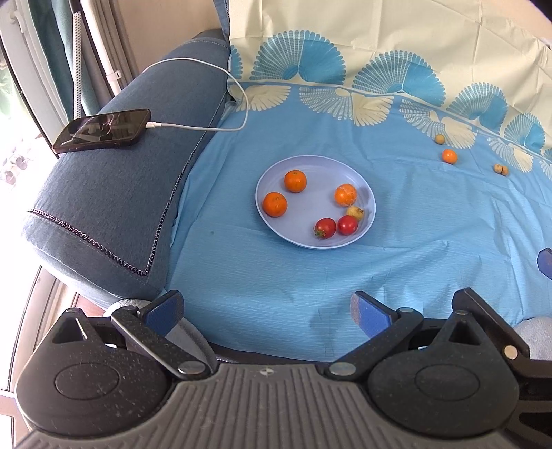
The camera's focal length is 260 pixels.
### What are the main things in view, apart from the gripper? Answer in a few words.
Phone, cable, cushion, plate, small fruits, patterned sheet

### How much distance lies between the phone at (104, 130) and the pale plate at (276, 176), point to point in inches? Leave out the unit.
11.5

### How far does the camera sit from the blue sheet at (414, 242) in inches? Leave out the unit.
14.6

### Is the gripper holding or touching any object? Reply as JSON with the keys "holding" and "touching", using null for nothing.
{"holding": null, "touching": null}

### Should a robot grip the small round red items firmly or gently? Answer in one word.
Gently

